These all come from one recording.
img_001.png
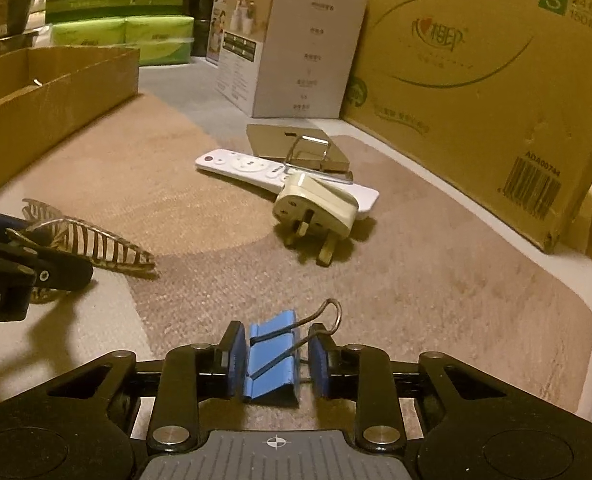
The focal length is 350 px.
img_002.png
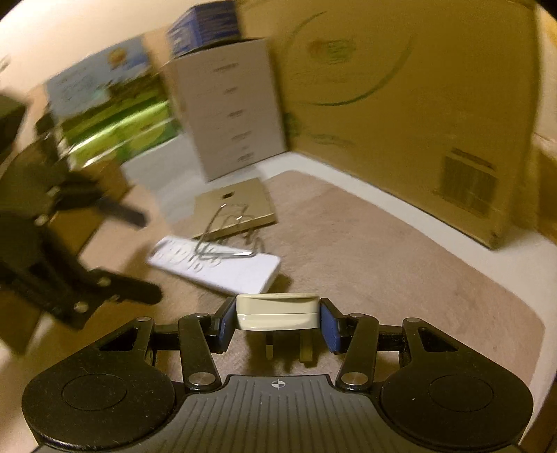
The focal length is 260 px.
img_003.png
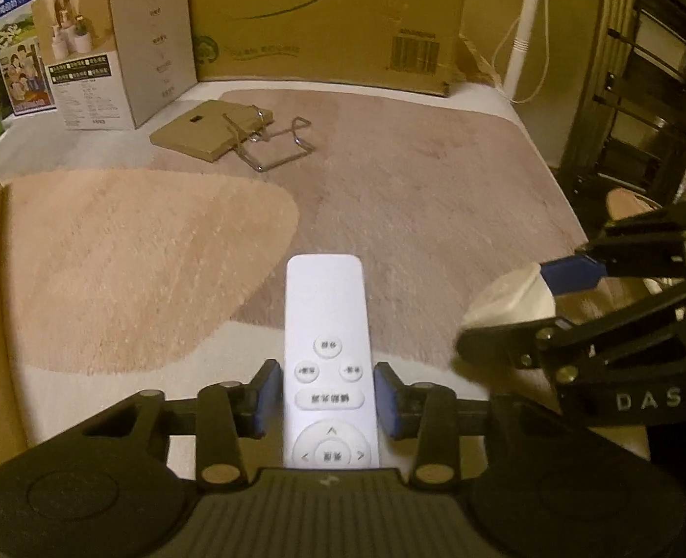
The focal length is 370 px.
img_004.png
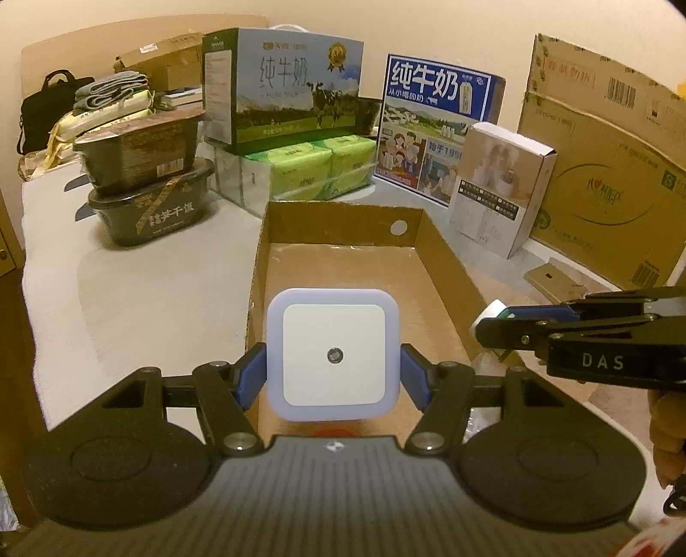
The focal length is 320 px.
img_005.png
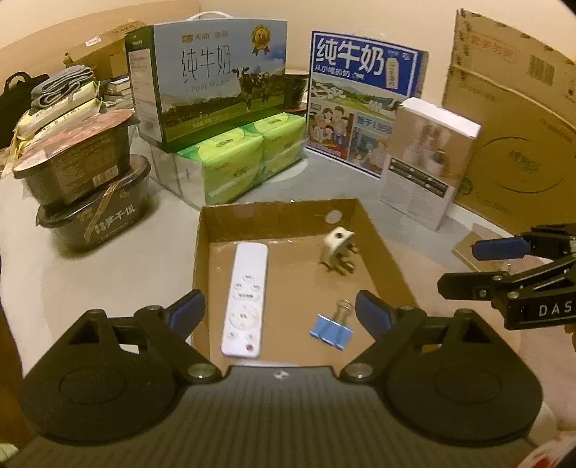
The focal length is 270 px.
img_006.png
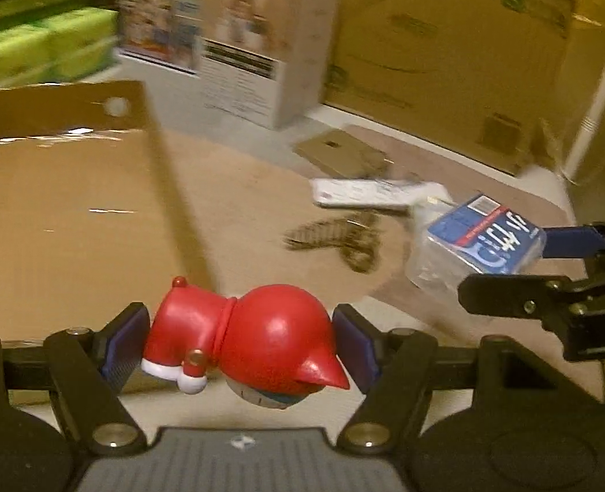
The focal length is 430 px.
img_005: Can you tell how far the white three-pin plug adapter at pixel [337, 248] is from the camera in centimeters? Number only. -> 31.9
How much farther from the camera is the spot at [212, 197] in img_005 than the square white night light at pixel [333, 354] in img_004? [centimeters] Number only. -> 25.8
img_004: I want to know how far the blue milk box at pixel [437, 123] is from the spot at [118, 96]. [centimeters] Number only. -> 92.8
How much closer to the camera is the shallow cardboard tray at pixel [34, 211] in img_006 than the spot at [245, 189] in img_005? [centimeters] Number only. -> 12.5
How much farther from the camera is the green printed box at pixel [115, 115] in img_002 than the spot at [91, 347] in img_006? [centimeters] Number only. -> 39.7
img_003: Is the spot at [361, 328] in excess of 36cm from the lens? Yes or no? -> no
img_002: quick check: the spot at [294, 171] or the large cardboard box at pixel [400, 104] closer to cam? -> large cardboard box at pixel [400, 104]
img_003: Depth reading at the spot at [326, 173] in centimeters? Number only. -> 27.4
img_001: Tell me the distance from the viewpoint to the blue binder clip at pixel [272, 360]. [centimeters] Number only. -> 12.9
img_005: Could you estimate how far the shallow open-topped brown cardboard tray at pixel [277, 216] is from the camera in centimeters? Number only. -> 35.7
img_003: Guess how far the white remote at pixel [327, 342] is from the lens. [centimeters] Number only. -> 15.5
